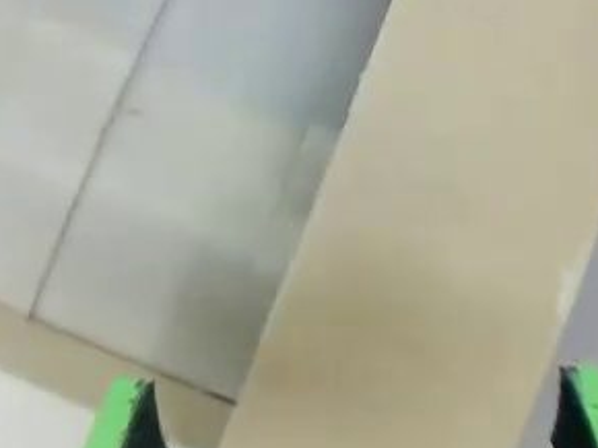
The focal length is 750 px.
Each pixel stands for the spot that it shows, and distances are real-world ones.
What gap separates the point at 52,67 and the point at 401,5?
0.693ft

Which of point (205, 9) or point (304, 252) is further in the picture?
point (205, 9)

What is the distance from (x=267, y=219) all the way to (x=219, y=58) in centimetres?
9.0

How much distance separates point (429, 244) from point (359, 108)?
5.7 cm

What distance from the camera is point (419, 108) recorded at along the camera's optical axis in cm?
27.0

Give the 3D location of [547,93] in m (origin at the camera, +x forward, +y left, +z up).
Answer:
(0.285, -0.099, 0.051)

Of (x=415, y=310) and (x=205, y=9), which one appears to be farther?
(x=205, y=9)

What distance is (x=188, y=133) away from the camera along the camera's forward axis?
391 mm

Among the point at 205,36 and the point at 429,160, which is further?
the point at 205,36

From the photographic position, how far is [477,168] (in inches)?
10.96

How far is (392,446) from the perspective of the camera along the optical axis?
0.280 m

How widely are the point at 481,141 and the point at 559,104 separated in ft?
0.132

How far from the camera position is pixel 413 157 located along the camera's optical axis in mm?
271

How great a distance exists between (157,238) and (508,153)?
194mm

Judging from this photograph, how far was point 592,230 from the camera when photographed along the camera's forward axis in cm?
29.7

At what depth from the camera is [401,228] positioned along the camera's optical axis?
272 millimetres

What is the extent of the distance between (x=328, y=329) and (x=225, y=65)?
0.181 m

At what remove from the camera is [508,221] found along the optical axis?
0.285 m

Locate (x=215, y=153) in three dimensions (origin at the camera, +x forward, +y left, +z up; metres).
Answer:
(0.392, 0.044, 0.037)

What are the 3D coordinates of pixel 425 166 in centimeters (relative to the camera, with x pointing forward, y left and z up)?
(27.3, -4.7, 2.1)

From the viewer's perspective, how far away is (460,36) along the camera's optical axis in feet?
0.891
